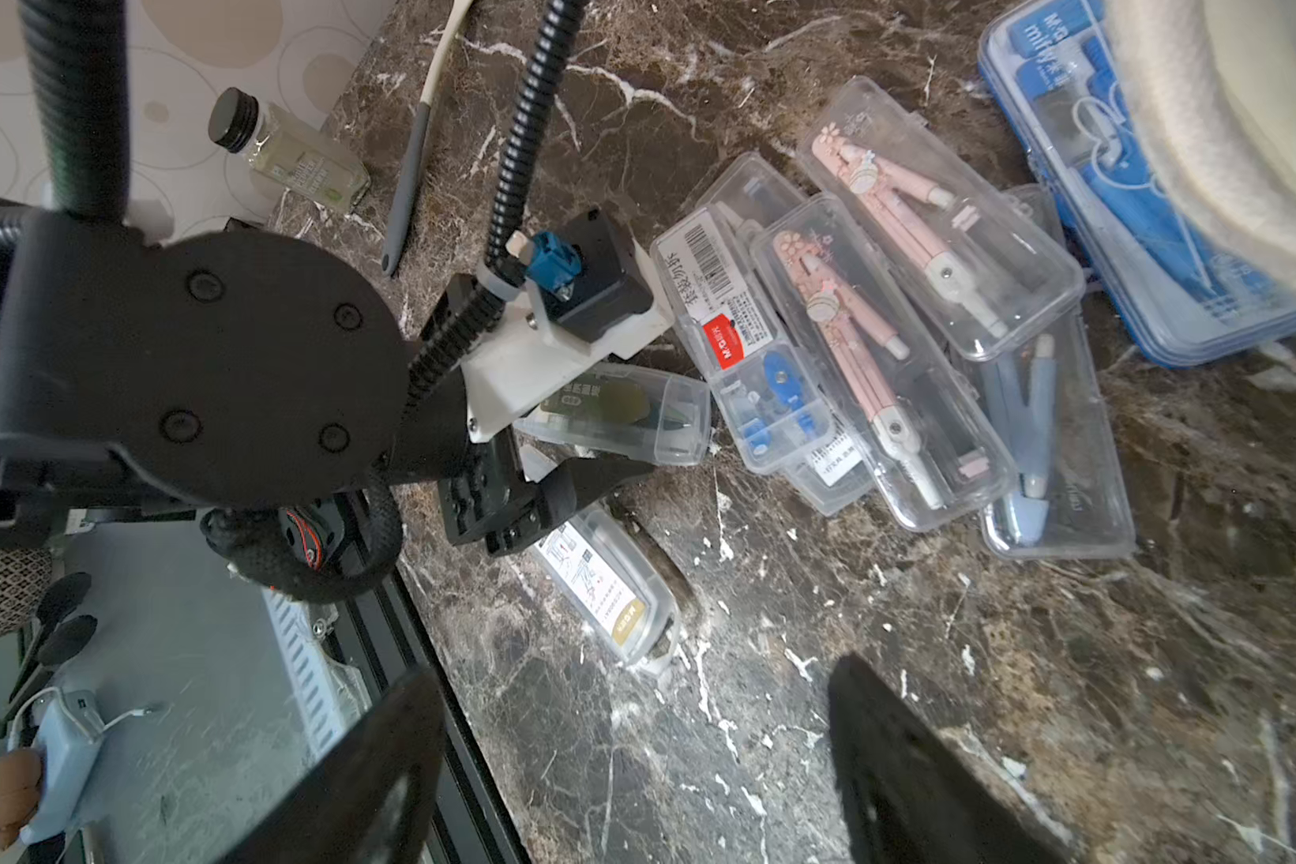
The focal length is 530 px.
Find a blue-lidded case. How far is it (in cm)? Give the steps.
Pixel: (1195, 302)
Edges: (1014, 10), (1243, 349)
Apparent span = sqrt((1243 - 1014)**2 + (349 - 10)**2) = 409 px
Actual span ~ 15.6 cm
Depth = focal length * actual span / apparent span = 530 * 15.6 / 409 = 20.2 cm
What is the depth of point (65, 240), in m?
0.10
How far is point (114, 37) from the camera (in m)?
0.08
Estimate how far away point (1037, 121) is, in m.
0.22
